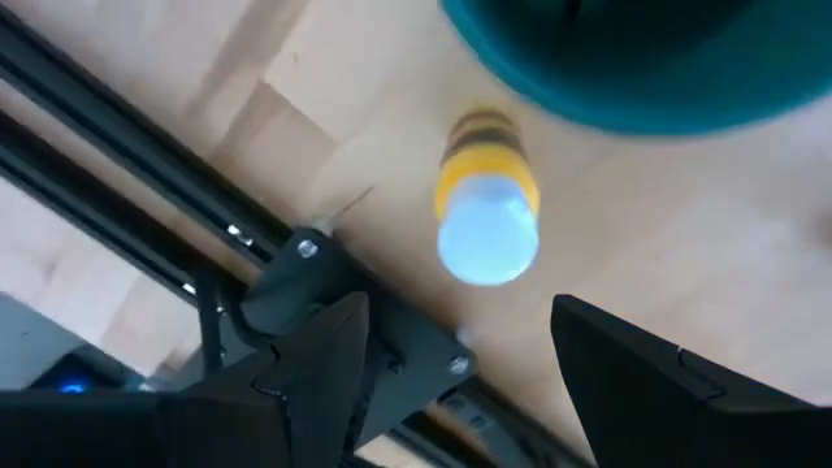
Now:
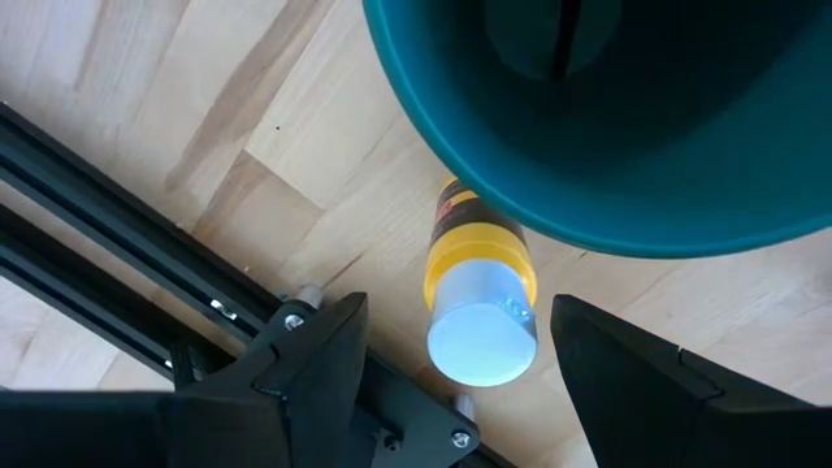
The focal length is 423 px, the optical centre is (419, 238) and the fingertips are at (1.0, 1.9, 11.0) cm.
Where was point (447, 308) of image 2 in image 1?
[455, 212]
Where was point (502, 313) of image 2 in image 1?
[505, 215]
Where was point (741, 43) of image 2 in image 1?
out of view
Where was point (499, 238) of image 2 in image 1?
[506, 156]
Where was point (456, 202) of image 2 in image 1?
[468, 127]
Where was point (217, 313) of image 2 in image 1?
[234, 240]
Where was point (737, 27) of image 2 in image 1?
out of view
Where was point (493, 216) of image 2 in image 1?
[501, 137]
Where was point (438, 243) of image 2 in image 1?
[446, 165]
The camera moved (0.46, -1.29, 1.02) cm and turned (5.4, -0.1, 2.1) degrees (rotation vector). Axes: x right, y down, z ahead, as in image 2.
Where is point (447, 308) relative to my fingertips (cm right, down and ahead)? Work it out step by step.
In image 1: (455, 212)
Lens distortion: small
With the camera's turn undone = (455, 212) rotated by (-5.4, 0.1, -2.1) degrees = (455, 251)
Shift in y = 251 - 308 = -57 px
Pixels from centre = 251 - 238 = 13 px
Depth = (focal length * move down - pixels from centre * move ahead) / shift = (423 * (-1.29) - 13 * 1.02) / (-57) = (-545.67 - 13.26) / (-57) = -558.93 / (-57) = 9.8 cm
Right of the camera = (x - centre x) * depth / focal length = (447 - 419) * 9.8 / 423 = 0.6 cm
Down from the camera = (y - centre y) * depth / focal length = (308 - 238) * 9.8 / 423 = 1.6 cm
Offset = (right, down, depth) - fingertips = (0.6, 1.6, 9.8) - (1.0, 1.9, 11.0) = (-0.4, -0.3, -1.2) cm
Would the fingertips close on that exact spot? yes
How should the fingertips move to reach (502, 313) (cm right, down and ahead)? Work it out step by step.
In image 1: (505, 215)
Lens distortion: small
With the camera's turn undone = (505, 215) rotated by (-5.4, 0.1, -2.1) degrees = (506, 252)
Shift in y = 252 - 313 = -61 px
Pixels from centre = 252 - 238 = 14 px
Depth = (focal length * move down - pixels from centre * move ahead) / shift = (423 * (-1.29) - 14 * 1.02) / (-61) = (-545.67 - 14.28) / (-61) = -559.95 / (-61) = 9.2 cm
Right of the camera = (x - centre x) * depth / focal length = (502 - 419) * 9.2 / 423 = 1.8 cm
Down from the camera = (y - centre y) * depth / focal length = (313 - 238) * 9.2 / 423 = 1.6 cm
Offset = (right, down, depth) - fingertips = (1.8, 1.6, 9.2) - (1.0, 1.9, 11.0) = (0.8, -0.3, -1.8) cm
Would the fingertips close on that exact spot? yes
